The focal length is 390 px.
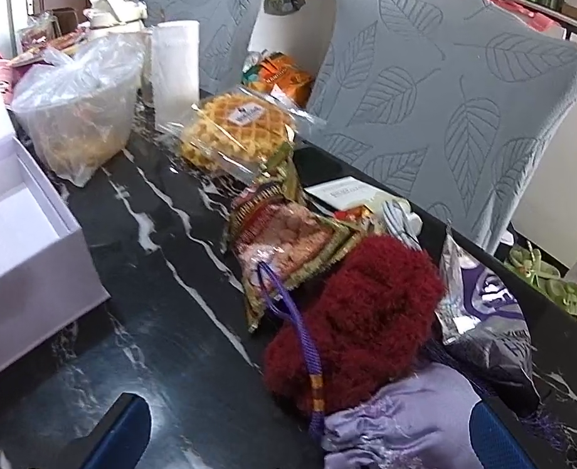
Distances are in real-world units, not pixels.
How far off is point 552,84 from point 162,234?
1.612 feet

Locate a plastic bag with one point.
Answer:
(83, 112)

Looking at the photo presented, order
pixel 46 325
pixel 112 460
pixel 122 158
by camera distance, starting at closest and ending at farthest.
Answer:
pixel 112 460 → pixel 46 325 → pixel 122 158

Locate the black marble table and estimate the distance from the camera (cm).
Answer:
(183, 300), 23.6 cm

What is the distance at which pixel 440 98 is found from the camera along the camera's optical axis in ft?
1.707

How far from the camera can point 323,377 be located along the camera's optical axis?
0.156m

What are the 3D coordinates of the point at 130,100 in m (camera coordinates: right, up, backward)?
(-0.165, 0.144, -0.365)

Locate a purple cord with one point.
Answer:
(310,357)

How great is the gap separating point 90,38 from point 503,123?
0.596 meters

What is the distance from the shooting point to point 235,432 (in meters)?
0.171

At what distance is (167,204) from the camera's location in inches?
12.44

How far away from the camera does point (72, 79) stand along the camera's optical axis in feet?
1.020

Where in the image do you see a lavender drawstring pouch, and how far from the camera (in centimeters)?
(402, 441), 13.3 centimeters

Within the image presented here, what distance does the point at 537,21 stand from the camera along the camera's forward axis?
97.5 cm

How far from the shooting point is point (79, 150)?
0.331 meters

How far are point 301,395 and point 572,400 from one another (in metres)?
0.183

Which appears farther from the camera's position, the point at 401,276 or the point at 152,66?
the point at 152,66

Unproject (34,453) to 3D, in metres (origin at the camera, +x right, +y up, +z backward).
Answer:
(-0.137, -0.109, -0.146)

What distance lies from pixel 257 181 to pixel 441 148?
1.257 ft

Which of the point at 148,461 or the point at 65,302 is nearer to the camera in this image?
the point at 148,461

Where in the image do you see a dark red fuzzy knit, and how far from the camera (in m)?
(359, 313), 0.157 m

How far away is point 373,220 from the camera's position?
0.250 meters
